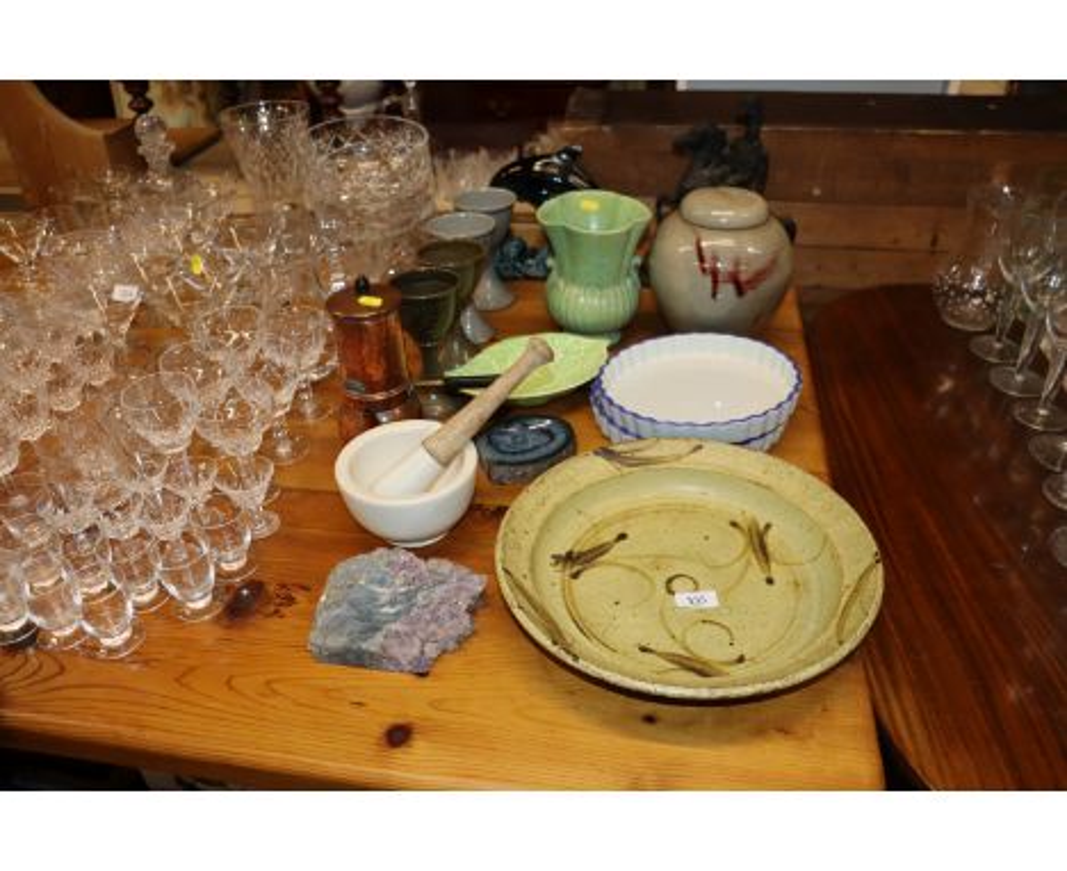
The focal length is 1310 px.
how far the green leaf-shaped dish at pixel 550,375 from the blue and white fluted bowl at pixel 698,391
0.17 m

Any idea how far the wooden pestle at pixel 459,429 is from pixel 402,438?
0.09 m

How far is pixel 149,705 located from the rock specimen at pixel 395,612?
0.23 m

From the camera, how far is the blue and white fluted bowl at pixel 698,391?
1.46 m

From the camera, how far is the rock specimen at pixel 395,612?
1.18 m

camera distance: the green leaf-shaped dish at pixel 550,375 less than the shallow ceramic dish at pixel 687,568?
No

